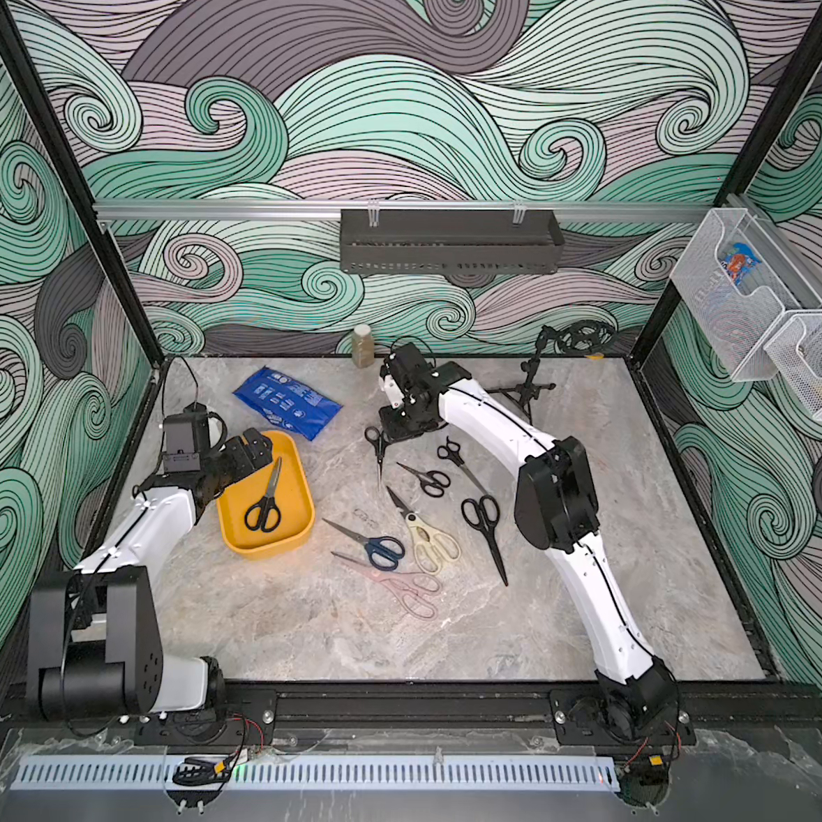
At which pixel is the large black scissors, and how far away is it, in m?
(482, 514), 0.968 m
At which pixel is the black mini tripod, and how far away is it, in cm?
(583, 338), 93.2 cm
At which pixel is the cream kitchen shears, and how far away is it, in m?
(430, 545), 0.920 m
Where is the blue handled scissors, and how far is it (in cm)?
(384, 552), 91.1 cm
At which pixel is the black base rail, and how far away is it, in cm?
(737, 714), 75.9 cm
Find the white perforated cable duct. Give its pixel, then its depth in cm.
(33, 772), 70.6 cm
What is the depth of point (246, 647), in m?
0.819
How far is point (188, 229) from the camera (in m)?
1.027
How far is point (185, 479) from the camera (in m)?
0.651
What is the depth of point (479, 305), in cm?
117.8
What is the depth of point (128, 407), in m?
1.156
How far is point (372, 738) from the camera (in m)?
0.734
